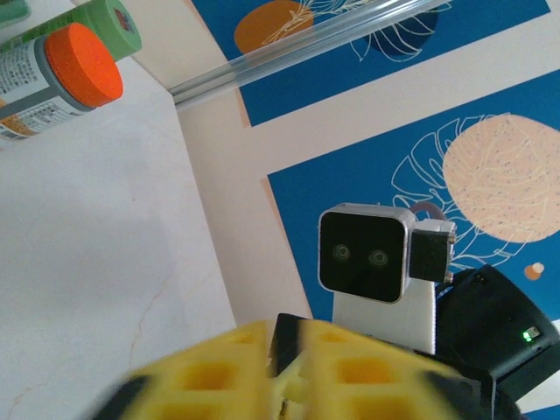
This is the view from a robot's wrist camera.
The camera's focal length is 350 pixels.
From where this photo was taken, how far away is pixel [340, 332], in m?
0.082 metres
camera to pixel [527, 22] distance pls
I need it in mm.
671 millimetres
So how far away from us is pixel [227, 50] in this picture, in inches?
26.9 inches
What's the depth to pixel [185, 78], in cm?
71.4 centimetres
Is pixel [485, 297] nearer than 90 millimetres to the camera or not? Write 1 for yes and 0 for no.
0
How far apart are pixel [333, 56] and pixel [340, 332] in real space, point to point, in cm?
73.4 centimetres
